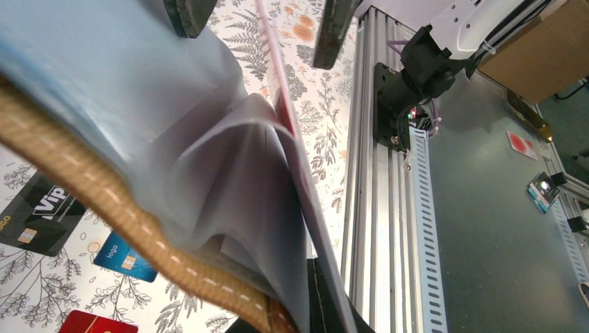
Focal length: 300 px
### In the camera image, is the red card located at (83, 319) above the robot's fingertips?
no

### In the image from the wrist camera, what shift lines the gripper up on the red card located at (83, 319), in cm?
left: 17.5 cm, then down: 14.3 cm

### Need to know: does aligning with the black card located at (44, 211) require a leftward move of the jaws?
yes

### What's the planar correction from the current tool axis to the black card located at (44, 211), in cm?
left: 22.5 cm, then down: 7.6 cm

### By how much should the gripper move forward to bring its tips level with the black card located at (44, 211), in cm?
approximately 14.5 cm

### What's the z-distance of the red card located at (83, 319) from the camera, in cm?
approximately 24.0 cm

